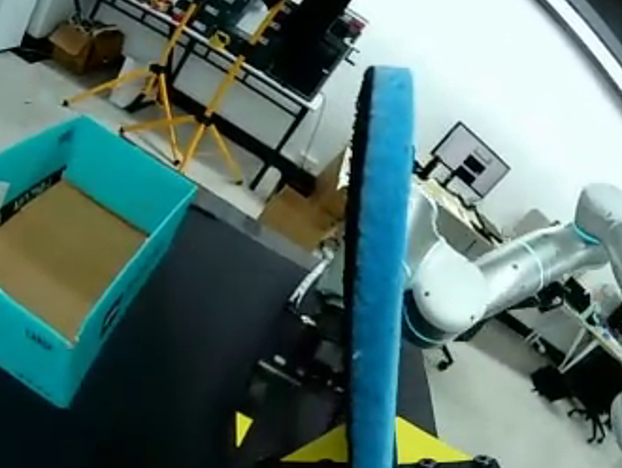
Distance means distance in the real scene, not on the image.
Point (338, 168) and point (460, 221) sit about 0.97 m from each other.
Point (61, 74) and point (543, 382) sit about 4.88 m from each other.
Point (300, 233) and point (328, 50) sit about 1.21 m from each other.
